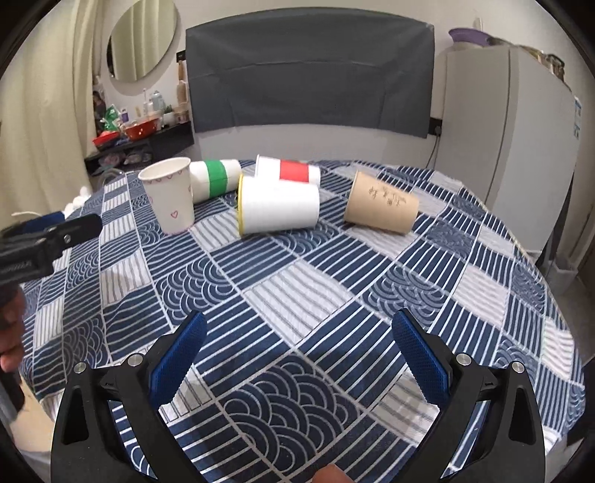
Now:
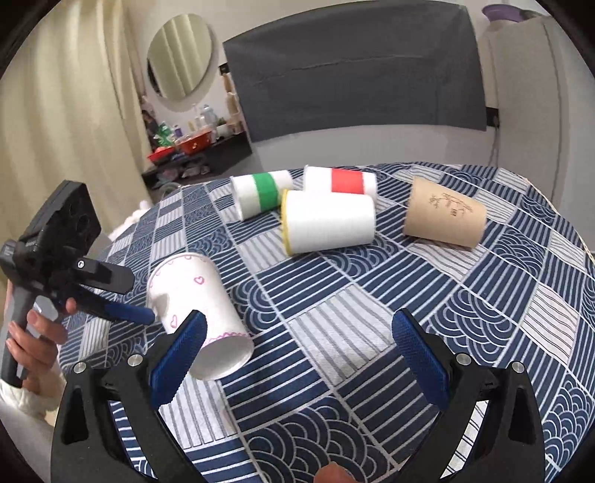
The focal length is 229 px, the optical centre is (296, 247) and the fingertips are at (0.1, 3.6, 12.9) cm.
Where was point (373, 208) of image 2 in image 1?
[318, 197]
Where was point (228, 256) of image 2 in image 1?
[180, 236]
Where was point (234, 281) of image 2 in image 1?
[188, 259]
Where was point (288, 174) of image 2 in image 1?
[238, 163]
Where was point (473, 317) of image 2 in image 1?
[409, 287]
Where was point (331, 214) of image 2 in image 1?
[280, 200]
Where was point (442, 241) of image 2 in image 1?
[378, 227]
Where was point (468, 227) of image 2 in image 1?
[402, 217]
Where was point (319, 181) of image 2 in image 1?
[269, 171]
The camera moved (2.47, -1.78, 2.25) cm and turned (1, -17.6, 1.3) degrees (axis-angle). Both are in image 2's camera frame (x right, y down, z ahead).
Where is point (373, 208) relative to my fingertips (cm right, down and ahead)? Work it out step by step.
Same point in image 1: (318, 197)
Lens distortion: too large to triangulate
Depth by eye ~ 21.6 cm
Right of the camera ~ 7.6 cm
Down from the camera ~ -3.8 cm
Offset = (right, down, depth) - fingertips = (7.6, -3.8, 21.6) - (0.1, 3.6, 12.9) = (7.5, -7.4, 8.7) cm
Between the fingers? no
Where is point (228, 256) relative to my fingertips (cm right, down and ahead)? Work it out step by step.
Same point in image 1: (180, 236)
Lens distortion: too large to triangulate
Depth by eye ~ 28.9 cm
Right of the camera ~ -8.9 cm
Down from the camera ~ 1.1 cm
Offset = (right, down, depth) - fingertips = (-8.9, 1.1, 28.9) - (0.1, 3.6, 12.9) = (-9.0, -2.5, 16.0) cm
Between the fingers? no
